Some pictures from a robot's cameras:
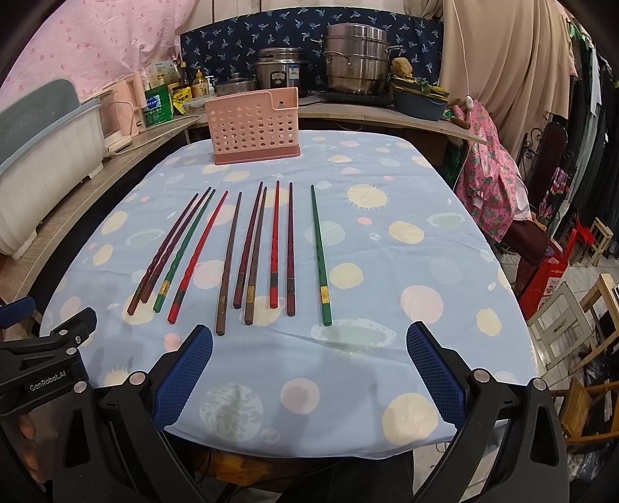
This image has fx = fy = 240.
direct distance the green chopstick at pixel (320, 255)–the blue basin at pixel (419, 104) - 0.80 m.
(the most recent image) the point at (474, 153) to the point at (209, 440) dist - 1.13 m.
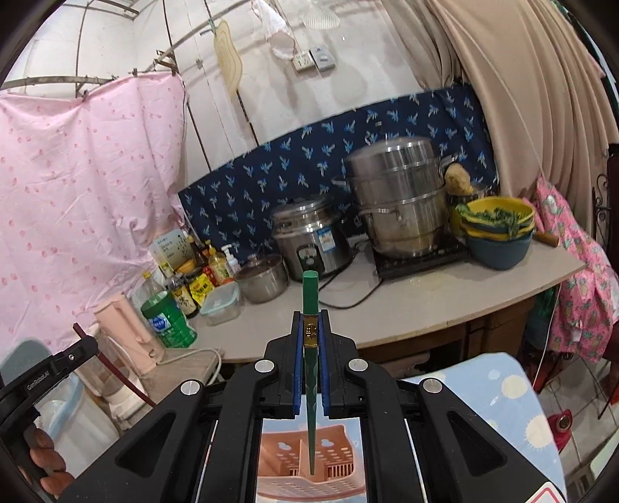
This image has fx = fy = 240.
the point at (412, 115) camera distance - 0.76 m.
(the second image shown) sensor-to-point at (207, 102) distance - 0.93 m.
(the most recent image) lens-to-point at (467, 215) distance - 0.53 m.
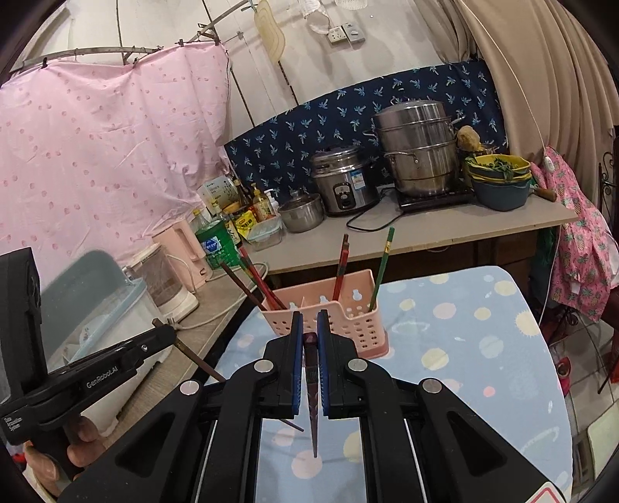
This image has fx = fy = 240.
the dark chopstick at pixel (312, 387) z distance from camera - 0.11 m.
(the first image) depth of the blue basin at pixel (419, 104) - 0.68 m.
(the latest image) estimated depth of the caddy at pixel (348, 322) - 0.35 m.
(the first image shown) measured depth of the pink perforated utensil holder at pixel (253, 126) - 0.41 m.
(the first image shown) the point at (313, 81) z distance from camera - 1.04 m.
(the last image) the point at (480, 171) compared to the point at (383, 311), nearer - The point at (383, 311).
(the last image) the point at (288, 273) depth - 0.77 m.
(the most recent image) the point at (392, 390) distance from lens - 0.06 m.
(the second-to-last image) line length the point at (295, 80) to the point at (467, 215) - 0.90 m.
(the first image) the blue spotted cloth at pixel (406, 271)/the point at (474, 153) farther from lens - The point at (474, 153).
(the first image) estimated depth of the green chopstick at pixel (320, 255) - 0.26 m.
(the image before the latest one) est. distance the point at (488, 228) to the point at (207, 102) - 1.27 m.
